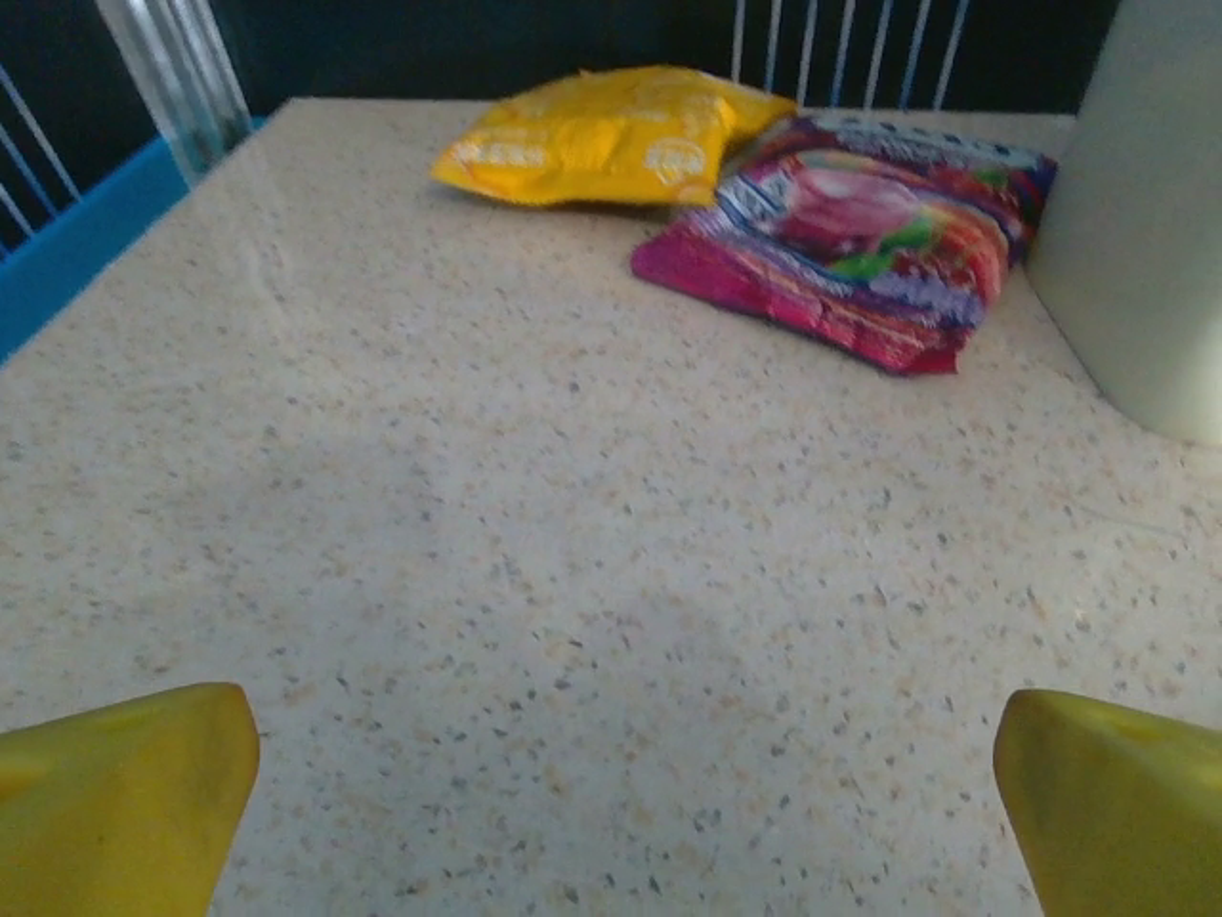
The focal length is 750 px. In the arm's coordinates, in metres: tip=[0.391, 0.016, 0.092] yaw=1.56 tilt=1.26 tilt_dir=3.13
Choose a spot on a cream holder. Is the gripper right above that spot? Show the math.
Cream holder: at (1156, 213)
Where the gripper would land: (627, 909)
Offset right in the picture ≈ 0.157 m
Offset up in the picture ≈ 0.166 m
Picture right, in the arm's axes = (cos(yaw), sin(yaw)) = (cos(1.56), sin(1.56)) = (0.011, 1.000)
Picture up, in the arm's axes = (-sin(yaw), cos(yaw)) = (-1.000, 0.011)
Move = offset right · picture right + offset up · picture up = 0.157 · (0.011, 1.000) + 0.166 · (-1.000, 0.011) = (-0.164, 0.159) m
New position = tip + move = (0.391, 0.016) + (-0.164, 0.159) = (0.227, 0.175) m
Distance to move = √((-0.164)² + 0.159²) = 0.228 m
Lined up (within 0.02 m)? 0.228 ≥ 0.02, so no
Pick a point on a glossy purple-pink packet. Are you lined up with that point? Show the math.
Glossy purple-pink packet: at (850, 237)
Where the gripper would land: (627, 909)
Offset right in the picture ≈ 0.085 m
Offset up in the picture ≈ 0.214 m
Picture right, in the arm's axes = (cos(yaw), sin(yaw)) = (cos(1.56), sin(1.56)) = (0.011, 1.000)
Picture up, in the arm's axes = (-sin(yaw), cos(yaw)) = (-1.000, 0.011)
Move = offset right · picture right + offset up · picture up = 0.085 · (0.011, 1.000) + 0.214 · (-1.000, 0.011) = (-0.213, 0.087) m
New position = tip + move = (0.391, 0.016) + (-0.213, 0.087) = (0.178, 0.103) m
Distance to move = √((-0.213)² + 0.087²) = 0.230 m
Lined up (within 0.02 m)? 0.230 ≥ 0.02, so no
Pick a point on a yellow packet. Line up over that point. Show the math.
Yellow packet: at (602, 134)
Where the gripper would land: (627, 909)
Offset right in the picture ≈ -0.009 m
Offset up in the picture ≈ 0.279 m
Picture right, in the arm's axes = (cos(yaw), sin(yaw)) = (cos(1.56), sin(1.56)) = (0.011, 1.000)
Picture up, in the arm's axes = (-sin(yaw), cos(yaw)) = (-1.000, 0.011)
Move = offset right · picture right + offset up · picture up = -0.009 · (0.011, 1.000) + 0.279 · (-1.000, 0.011) = (-0.279, -0.006) m
New position = tip + move = (0.391, 0.016) + (-0.279, -0.006) = (0.112, 0.010) m
Distance to move = √((-0.279)² + (-0.006)²) = 0.279 m
Already lined up (within 0.02 m)? 0.279 ≥ 0.02, so no
